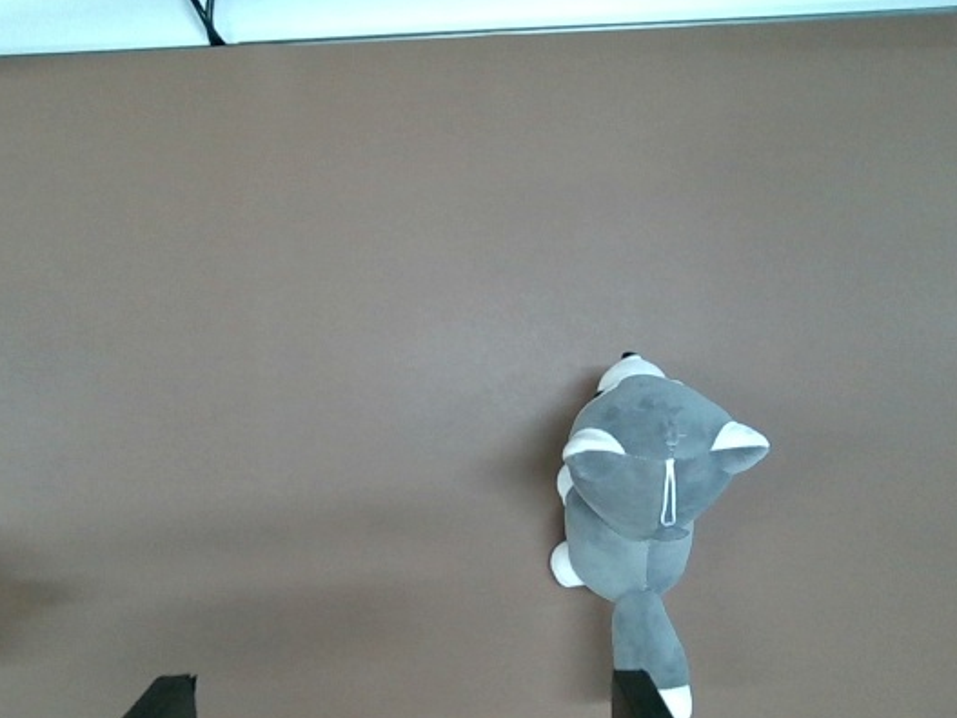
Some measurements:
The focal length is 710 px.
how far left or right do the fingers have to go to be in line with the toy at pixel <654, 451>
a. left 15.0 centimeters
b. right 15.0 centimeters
b
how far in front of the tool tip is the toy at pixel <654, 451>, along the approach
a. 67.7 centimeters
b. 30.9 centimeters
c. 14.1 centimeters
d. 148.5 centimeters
b
